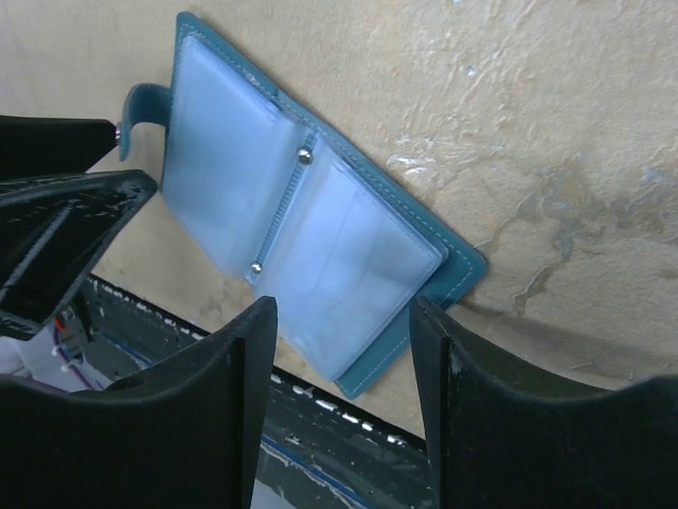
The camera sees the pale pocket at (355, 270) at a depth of 16.5 cm.
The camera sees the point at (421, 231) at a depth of 14.1 cm.
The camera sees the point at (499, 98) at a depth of 11.7 cm.
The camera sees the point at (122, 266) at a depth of 32.3 cm.
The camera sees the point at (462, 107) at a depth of 12.5 cm.
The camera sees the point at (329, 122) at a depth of 15.4 cm.
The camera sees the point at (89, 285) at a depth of 37.5 cm.
